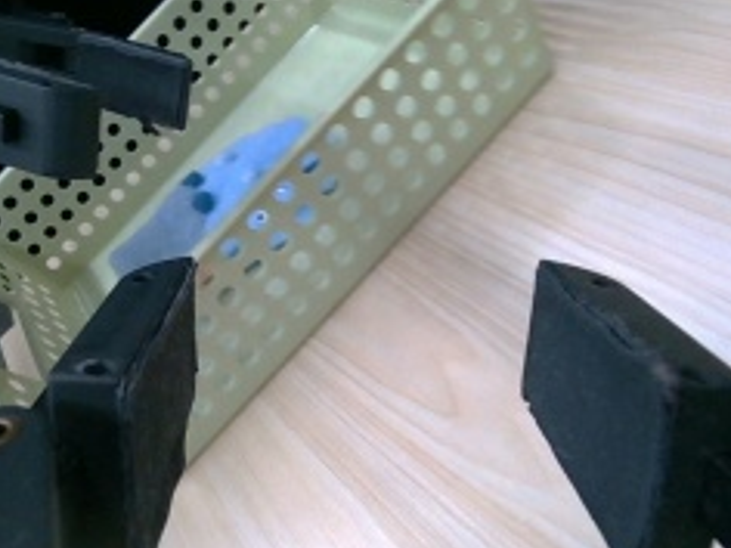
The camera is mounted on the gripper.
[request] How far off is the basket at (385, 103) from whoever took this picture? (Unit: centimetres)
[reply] The depth of the basket at (385, 103) is 26.6 centimeters.
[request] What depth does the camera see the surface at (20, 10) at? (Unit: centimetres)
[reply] The surface at (20, 10) lies at roughly 22.0 centimeters from the camera.
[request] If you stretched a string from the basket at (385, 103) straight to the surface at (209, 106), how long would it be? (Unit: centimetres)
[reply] The distance separating the basket at (385, 103) and the surface at (209, 106) is roughly 20.5 centimeters.
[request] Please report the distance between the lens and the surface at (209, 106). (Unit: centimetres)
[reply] The surface at (209, 106) sits 43.3 centimeters from the camera.
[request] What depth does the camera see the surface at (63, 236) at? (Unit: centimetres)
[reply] The camera sees the surface at (63, 236) at a depth of 41.2 centimeters.
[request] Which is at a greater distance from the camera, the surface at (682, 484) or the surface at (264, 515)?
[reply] Given the surface at (682, 484) and the surface at (264, 515), the farther one from the lens is the surface at (264, 515).
